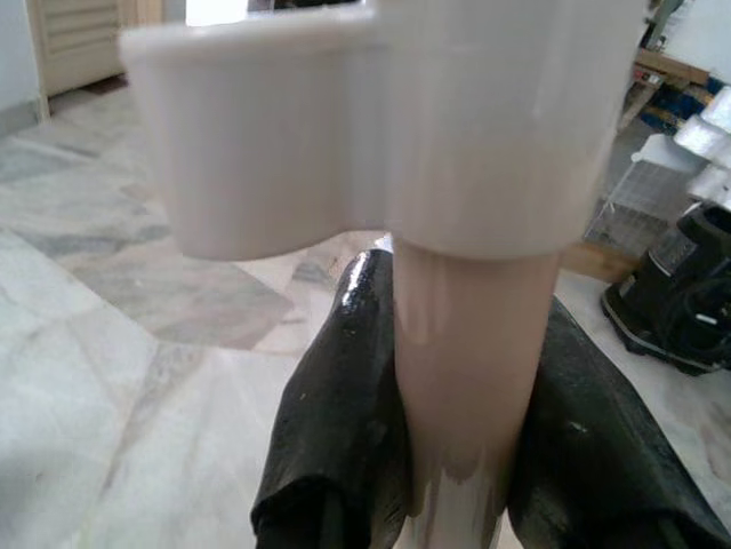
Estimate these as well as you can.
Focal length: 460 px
In camera coordinates, the surface at [152, 495] has a depth of 74.0 cm.
The surface at [473, 206] sits 6.8 cm from the camera.
The camera is separated from the surface at [168, 437] by 81.6 cm.
The range from the camera to the surface at [549, 183] is 6.9 cm.
